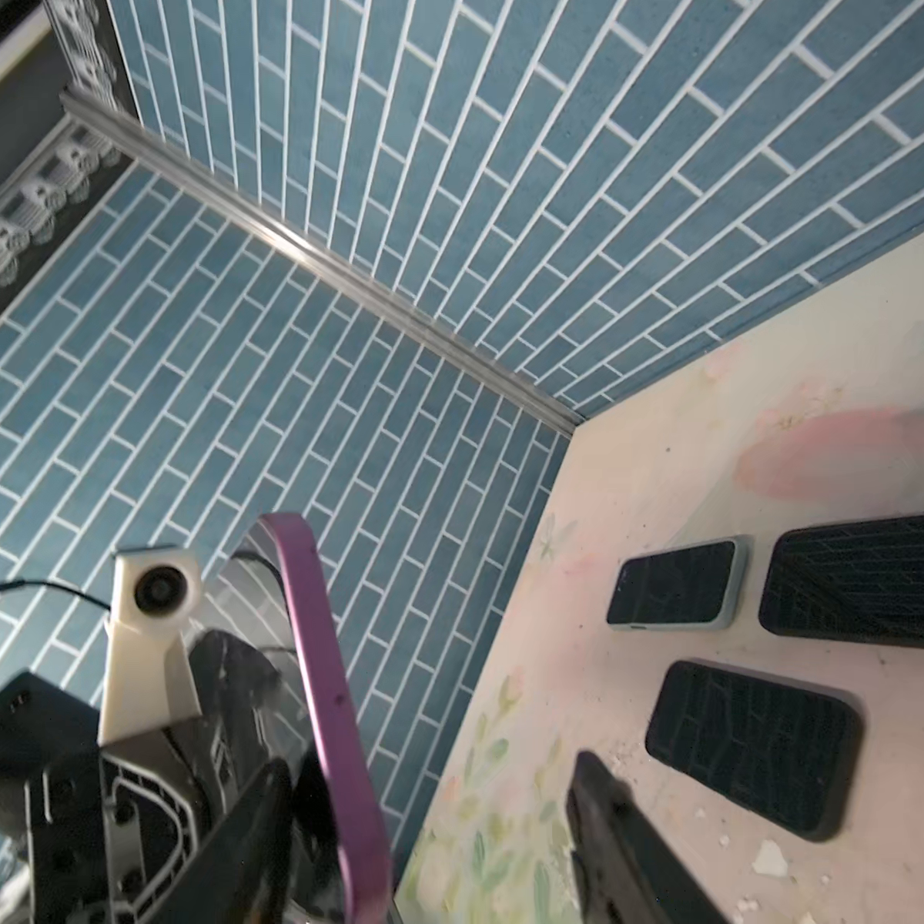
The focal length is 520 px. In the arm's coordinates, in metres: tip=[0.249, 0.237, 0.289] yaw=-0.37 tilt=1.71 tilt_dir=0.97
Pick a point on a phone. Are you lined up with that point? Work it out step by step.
Phone: pixel (680, 585)
Where the gripper would land if lowered vertically: right of the image
Error right in the image ≈ 0.033 m (measured parallel to the ground, though from here the point appears left of the landing spot)
Error up in the image ≈ 0.352 m
Image right, in the arm's axes = (cos(yaw), sin(yaw)) = (cos(-0.37), sin(-0.37)) = (0.932, -0.362)
Image up, in the arm's axes = (-sin(yaw), cos(yaw)) = (0.362, 0.932)
Move = error right * image right + error up * image up = 0.033 * (0.932, -0.362) + 0.352 * (0.362, 0.932) = (0.158, 0.316) m
Target = tip + move = (0.249, 0.237) + (0.158, 0.316) = (0.407, 0.553) m
Distance to move = sqrt(0.158^2 + 0.316^2) = 0.353 m
Lined up (within 0.02 m)? 0.353 >= 0.02, so no
